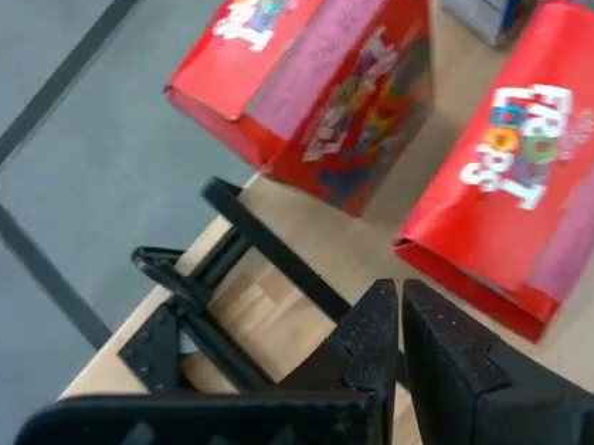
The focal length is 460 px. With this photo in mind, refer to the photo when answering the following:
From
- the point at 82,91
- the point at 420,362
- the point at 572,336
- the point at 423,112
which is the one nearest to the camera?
the point at 420,362

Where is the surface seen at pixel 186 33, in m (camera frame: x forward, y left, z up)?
(1.432, 0.329, 0.572)

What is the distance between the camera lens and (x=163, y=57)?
1.446 meters

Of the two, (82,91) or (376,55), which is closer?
(376,55)

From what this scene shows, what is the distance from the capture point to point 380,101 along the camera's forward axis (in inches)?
6.21

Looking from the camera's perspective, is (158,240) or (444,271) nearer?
(444,271)

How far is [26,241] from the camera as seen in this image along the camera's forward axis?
5.047ft

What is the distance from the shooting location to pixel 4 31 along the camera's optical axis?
1.645 meters

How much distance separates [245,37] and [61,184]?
1.567 metres

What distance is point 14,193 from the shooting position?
157.0cm

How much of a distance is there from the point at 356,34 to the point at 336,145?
0.041m

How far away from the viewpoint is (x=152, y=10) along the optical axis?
58.14 inches

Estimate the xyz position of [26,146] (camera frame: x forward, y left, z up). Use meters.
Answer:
(1.573, 0.853, 0.242)

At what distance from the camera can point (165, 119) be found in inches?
56.00

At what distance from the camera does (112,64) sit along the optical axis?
150.1 cm

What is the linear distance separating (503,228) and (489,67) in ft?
0.517

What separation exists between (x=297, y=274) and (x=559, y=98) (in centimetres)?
13.5

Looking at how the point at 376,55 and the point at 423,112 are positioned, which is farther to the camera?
the point at 423,112

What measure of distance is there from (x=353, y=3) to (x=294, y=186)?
5.5 cm

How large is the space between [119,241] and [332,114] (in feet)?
4.603

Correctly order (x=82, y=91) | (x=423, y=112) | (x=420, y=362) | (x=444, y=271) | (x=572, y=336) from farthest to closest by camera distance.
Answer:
(x=82, y=91) → (x=572, y=336) → (x=423, y=112) → (x=444, y=271) → (x=420, y=362)

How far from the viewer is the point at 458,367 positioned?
63 millimetres

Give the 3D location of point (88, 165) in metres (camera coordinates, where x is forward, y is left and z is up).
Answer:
(1.492, 0.630, 0.176)
